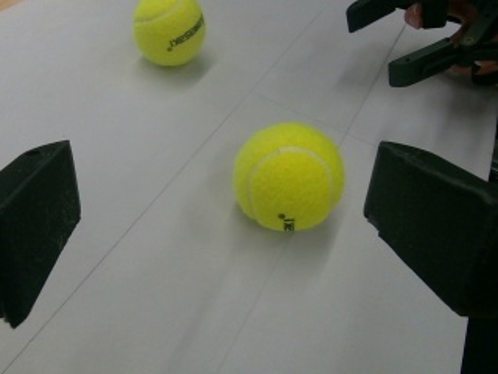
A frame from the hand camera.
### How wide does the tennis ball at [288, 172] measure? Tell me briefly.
Close to 2.4in.

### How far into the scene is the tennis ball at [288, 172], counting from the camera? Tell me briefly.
About 7.1in.

